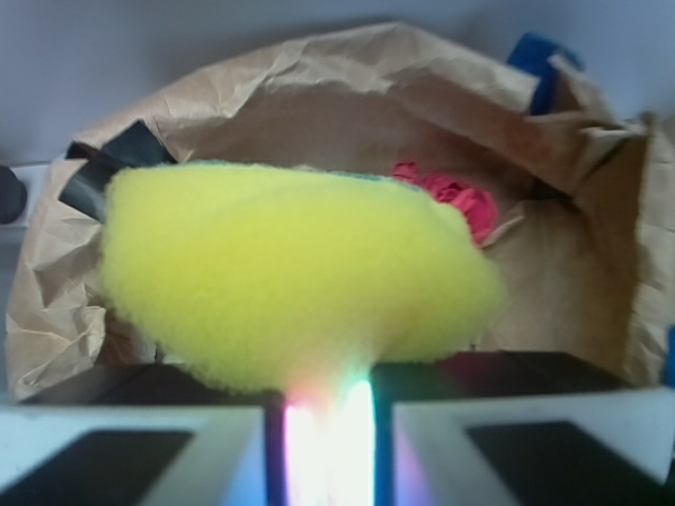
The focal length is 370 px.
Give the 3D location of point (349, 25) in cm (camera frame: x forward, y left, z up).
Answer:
(14.4, -0.5, 9.2)

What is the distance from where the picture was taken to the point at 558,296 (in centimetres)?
21.4

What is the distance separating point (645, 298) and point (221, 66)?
0.566ft

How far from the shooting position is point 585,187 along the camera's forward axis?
16.9 centimetres

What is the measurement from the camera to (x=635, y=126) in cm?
13.2

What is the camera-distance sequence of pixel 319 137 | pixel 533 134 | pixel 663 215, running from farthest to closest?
pixel 319 137 > pixel 533 134 > pixel 663 215

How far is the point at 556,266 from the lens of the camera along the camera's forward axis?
0.710 ft

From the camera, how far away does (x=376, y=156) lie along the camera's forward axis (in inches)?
8.70

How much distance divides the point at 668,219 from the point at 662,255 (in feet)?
0.04

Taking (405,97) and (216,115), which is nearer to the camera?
(216,115)

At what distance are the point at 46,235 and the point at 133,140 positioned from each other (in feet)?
0.15

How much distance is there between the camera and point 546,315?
214mm

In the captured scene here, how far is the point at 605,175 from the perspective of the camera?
156 mm

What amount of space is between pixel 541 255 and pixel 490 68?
12.0cm

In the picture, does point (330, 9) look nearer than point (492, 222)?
Yes

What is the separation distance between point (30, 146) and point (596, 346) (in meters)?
0.38

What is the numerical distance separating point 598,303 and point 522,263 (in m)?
0.05

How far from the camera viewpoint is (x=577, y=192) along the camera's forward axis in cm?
17.7

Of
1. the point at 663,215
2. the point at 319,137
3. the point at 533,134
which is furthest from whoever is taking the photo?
the point at 319,137

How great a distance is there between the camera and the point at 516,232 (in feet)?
0.73

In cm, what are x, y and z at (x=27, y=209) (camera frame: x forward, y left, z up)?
(25.2, 23.5, 3.3)

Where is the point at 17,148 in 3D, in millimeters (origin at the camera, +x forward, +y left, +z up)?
(229, 225, 74)

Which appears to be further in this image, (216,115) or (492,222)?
(492,222)
